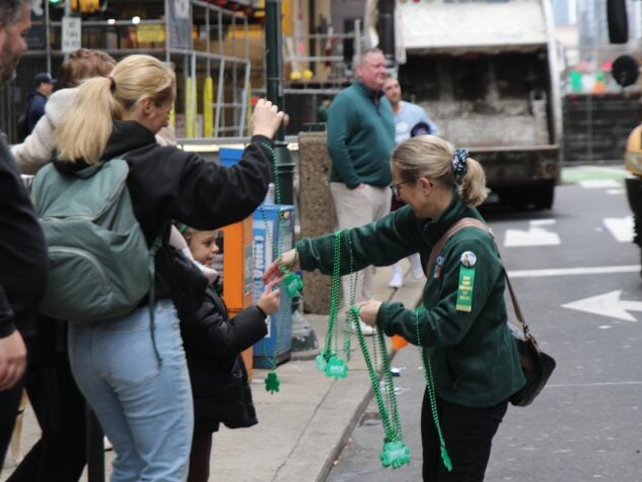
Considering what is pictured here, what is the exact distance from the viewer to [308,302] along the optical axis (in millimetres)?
14976

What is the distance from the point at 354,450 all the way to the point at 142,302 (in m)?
4.11

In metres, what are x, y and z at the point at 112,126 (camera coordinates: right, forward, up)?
(-0.61, 5.56, 0.34)

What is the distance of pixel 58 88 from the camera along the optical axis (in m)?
8.18

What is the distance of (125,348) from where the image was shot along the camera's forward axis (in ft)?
18.2

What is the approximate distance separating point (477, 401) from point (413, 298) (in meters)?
10.0

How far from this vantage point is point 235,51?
111 ft

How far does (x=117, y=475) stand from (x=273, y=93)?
23.3ft

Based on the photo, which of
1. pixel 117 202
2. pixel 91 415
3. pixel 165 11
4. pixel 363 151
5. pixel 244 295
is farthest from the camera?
pixel 165 11

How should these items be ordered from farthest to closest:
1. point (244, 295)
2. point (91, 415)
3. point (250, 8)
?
point (250, 8)
point (244, 295)
point (91, 415)

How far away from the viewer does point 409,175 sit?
248 inches

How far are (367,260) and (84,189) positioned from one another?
157 centimetres

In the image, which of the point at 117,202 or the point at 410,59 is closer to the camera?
the point at 117,202

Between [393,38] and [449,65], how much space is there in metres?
3.65

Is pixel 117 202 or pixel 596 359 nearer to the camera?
pixel 117 202

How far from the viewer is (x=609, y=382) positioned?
37.9 feet

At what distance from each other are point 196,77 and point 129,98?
2472cm

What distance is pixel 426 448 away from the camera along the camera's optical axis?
21.1 ft

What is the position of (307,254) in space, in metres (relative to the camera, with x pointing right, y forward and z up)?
(-0.05, 6.76, -0.05)

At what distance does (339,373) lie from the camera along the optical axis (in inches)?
266

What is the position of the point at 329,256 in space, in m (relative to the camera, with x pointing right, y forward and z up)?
(0.03, 6.75, -0.05)

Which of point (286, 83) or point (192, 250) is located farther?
point (286, 83)

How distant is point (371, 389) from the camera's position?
36.3 ft
